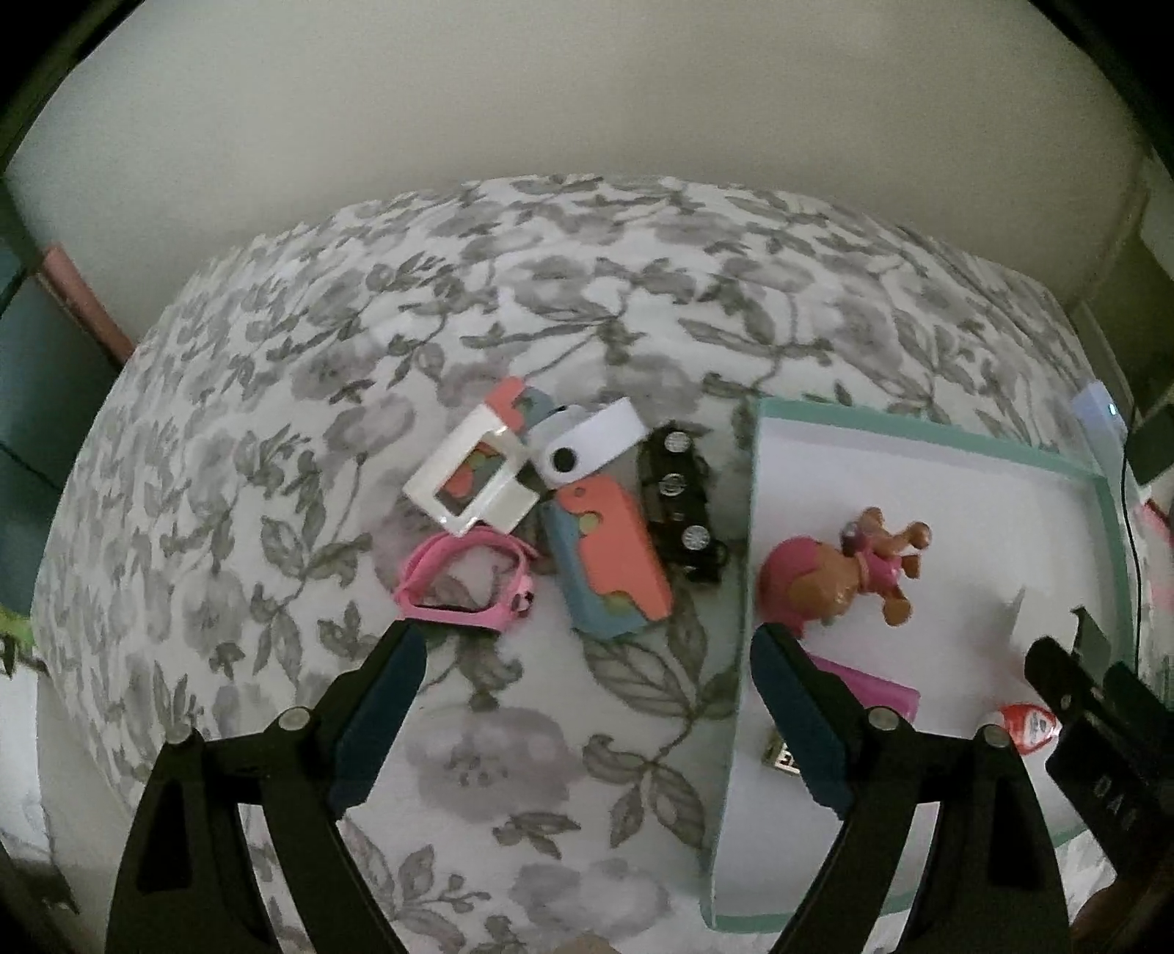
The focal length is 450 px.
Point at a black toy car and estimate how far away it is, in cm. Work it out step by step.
Location: (674, 472)
Edges: (644, 513), (705, 499)
Size in the image = sqrt((705 - 644)^2 + (513 - 499)^2) = 63 px
Real size ≈ 2.7 cm
Depth = focal length * real size / size in the image = 450 * 2.7 / 63 = 19.3 cm
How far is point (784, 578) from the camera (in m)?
0.16
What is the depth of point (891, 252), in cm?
28.5
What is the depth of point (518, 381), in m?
0.23
